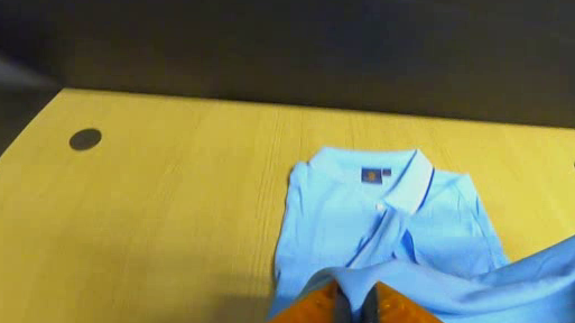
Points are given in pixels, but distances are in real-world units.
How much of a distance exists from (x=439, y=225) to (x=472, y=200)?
72mm

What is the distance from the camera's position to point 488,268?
337 millimetres

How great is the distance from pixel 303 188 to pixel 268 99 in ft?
0.640

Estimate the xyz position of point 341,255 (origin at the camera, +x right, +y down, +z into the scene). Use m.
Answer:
(0.055, 0.116, 0.375)

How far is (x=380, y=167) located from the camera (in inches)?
18.71

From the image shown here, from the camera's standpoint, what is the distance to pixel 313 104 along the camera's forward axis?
1.829 feet

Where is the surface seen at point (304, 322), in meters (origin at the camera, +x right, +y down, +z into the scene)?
(0.003, 0.062, 0.111)

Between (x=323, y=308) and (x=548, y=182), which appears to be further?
(x=548, y=182)

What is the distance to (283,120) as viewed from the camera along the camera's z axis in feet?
1.830

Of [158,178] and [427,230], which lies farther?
[158,178]

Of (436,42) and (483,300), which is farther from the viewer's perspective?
(436,42)

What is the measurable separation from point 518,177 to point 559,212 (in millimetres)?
93

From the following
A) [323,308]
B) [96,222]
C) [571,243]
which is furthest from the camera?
[96,222]

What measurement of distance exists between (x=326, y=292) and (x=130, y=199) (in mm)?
356

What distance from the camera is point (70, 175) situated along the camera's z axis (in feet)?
1.451

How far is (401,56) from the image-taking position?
451 mm

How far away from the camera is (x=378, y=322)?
108 mm

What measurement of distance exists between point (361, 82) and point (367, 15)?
13.0 centimetres

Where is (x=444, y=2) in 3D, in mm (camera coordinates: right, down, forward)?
(186, -220, 367)

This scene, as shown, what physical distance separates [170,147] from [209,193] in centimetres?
11.5

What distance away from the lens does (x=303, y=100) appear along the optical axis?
0.552 m

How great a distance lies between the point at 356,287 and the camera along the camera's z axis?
135 millimetres

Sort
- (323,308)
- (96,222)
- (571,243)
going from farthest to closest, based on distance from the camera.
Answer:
(96,222) → (571,243) → (323,308)
